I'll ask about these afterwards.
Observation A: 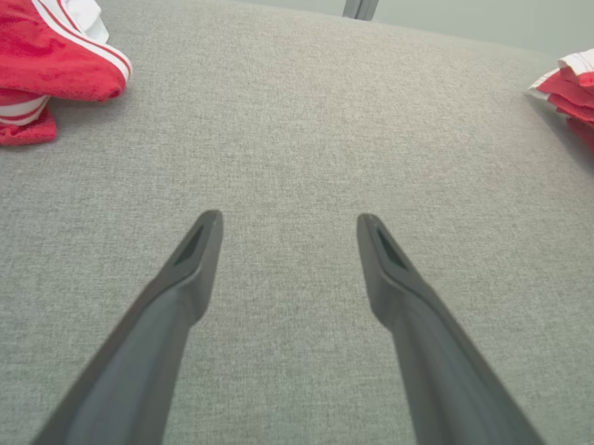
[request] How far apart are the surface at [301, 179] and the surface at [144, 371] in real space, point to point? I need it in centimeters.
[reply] 17.1cm
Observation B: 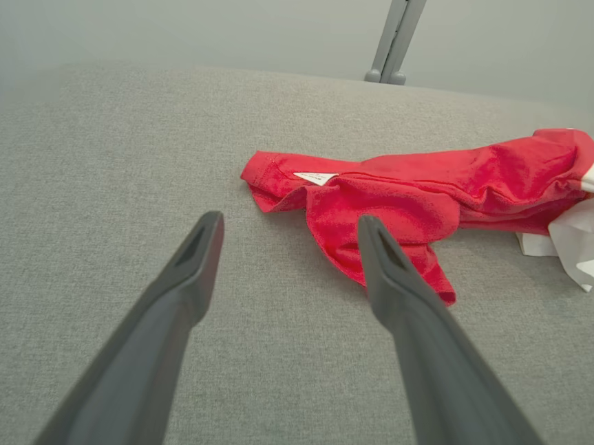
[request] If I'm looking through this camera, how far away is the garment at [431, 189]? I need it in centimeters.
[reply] 25.0cm
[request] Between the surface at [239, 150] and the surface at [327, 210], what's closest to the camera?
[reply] the surface at [327, 210]
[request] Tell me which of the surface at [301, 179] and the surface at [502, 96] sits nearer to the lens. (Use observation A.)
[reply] the surface at [301, 179]
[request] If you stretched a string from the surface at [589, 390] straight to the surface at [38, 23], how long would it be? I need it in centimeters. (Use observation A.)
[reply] 39.2cm
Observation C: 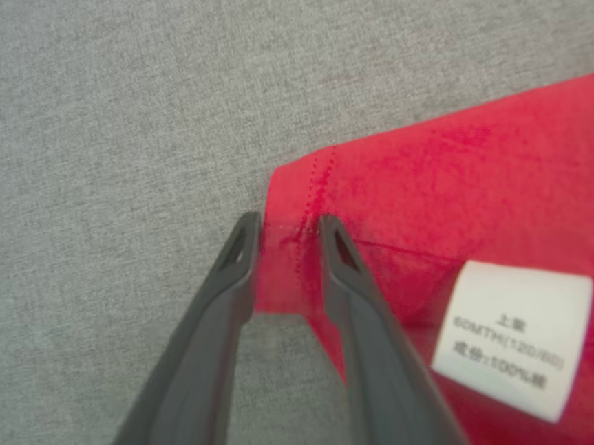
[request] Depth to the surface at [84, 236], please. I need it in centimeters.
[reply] 12.4cm
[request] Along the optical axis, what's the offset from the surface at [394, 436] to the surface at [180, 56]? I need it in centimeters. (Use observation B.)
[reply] 55.8cm
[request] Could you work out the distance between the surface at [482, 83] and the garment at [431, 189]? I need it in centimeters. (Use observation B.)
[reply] 85.8cm
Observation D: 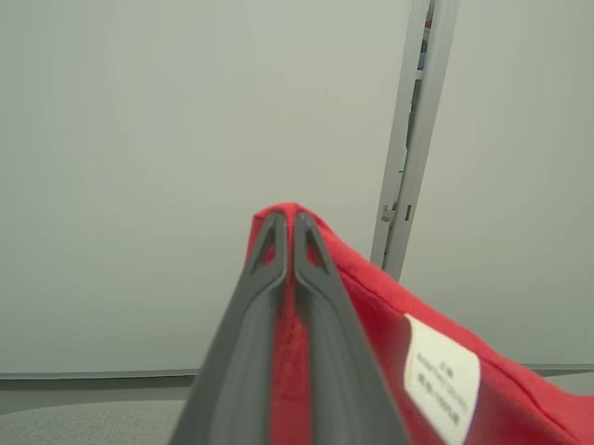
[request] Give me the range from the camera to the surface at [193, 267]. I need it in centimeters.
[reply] 70.8cm
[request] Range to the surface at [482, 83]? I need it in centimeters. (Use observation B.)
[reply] 91.5cm
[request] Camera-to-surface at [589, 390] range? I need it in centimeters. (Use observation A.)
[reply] 20.0cm
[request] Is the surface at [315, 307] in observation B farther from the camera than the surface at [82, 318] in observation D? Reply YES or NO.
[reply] NO
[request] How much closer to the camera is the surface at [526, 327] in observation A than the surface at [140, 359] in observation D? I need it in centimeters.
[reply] 58.5cm
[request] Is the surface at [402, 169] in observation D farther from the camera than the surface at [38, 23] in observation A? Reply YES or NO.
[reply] YES
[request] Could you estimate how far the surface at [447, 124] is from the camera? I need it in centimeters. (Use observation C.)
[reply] 11.0cm
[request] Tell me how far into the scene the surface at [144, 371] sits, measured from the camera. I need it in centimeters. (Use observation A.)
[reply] 6.3cm
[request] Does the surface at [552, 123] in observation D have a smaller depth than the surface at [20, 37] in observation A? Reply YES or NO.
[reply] NO
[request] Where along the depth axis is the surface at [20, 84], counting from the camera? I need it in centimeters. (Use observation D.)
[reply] 52.6cm
